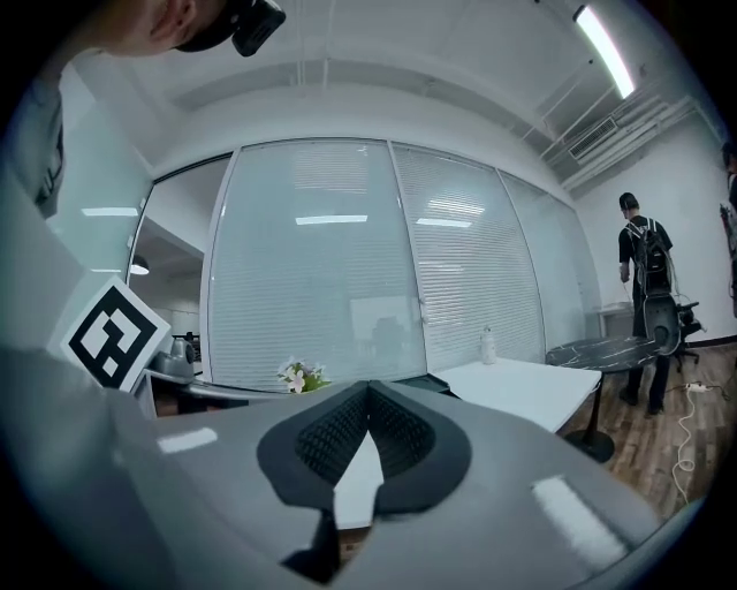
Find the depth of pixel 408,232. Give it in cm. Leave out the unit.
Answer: 95.3
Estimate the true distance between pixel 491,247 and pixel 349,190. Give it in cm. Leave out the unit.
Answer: 102.8
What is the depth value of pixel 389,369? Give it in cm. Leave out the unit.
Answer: 81.5
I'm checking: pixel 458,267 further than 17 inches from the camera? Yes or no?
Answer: Yes
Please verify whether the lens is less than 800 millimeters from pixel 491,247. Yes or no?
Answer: No
